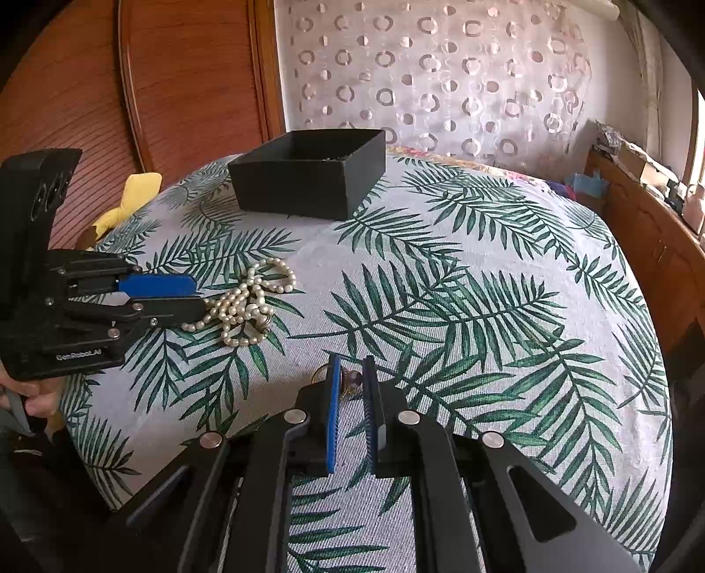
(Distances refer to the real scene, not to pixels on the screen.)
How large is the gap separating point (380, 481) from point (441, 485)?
5.5cm

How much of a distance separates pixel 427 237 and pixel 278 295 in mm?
123

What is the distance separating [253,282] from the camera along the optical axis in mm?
175

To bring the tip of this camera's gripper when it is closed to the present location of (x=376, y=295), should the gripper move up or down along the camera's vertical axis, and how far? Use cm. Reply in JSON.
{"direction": "up", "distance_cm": 3.8}

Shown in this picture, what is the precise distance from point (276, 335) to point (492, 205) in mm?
243

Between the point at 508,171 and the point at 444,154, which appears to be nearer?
the point at 508,171

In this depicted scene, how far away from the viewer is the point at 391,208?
24.1 centimetres

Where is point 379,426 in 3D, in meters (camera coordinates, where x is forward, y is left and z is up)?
(0.076, -0.008, -0.039)

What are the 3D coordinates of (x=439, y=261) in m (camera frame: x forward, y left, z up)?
(0.186, -0.063, 0.025)

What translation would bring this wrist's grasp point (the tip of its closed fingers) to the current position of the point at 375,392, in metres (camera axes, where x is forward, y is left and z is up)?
(-0.038, -0.007, 0.003)

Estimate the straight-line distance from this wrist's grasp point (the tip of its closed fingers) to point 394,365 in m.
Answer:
0.021

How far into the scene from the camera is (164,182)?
0.758m

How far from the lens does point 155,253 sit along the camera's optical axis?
229 mm

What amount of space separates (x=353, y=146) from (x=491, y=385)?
28.5cm

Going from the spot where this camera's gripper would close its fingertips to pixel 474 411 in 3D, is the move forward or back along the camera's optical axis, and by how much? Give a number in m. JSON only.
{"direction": "back", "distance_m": 0.018}

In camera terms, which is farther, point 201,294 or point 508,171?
point 508,171

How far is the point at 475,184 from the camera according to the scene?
283 mm

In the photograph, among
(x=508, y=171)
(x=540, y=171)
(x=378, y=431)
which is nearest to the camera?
(x=378, y=431)

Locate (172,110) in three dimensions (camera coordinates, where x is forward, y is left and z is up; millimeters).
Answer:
(651, 658, 685)

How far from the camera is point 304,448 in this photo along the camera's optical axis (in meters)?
0.070

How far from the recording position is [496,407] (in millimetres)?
111

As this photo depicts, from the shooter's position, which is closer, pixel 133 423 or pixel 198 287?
pixel 133 423

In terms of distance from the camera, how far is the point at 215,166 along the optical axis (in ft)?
1.378

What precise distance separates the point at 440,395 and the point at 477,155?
209.9 centimetres

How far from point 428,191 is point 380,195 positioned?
5.4 centimetres

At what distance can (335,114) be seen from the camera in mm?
1825

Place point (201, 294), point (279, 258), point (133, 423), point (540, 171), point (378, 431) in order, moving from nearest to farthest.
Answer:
1. point (378, 431)
2. point (133, 423)
3. point (201, 294)
4. point (279, 258)
5. point (540, 171)
